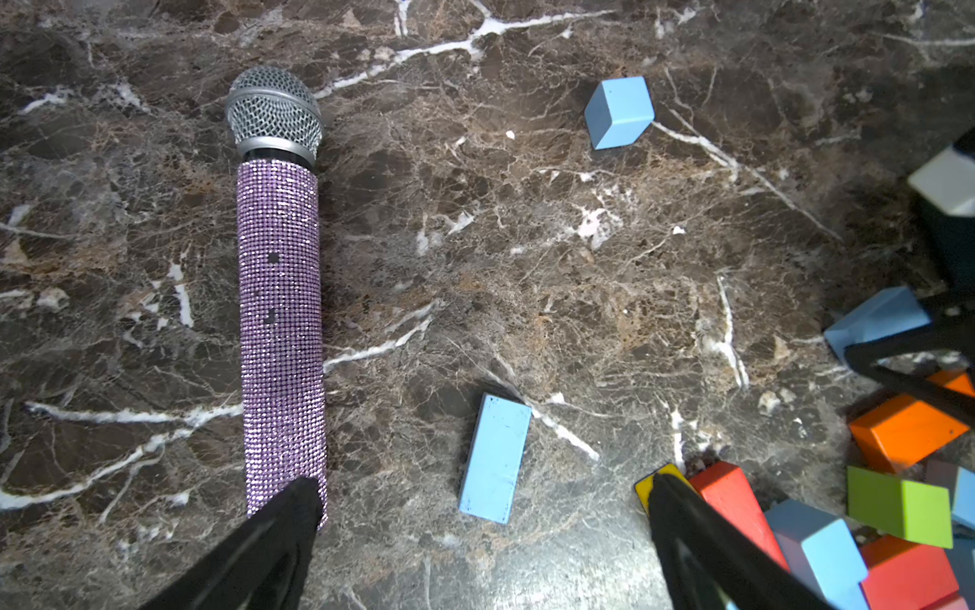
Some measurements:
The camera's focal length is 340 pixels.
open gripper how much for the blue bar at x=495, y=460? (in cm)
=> 2.9 cm.
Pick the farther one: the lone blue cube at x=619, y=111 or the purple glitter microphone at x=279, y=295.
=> The lone blue cube.
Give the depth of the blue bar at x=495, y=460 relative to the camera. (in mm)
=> 193 mm.
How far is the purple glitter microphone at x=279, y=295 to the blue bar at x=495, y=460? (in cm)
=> 14.2 cm.
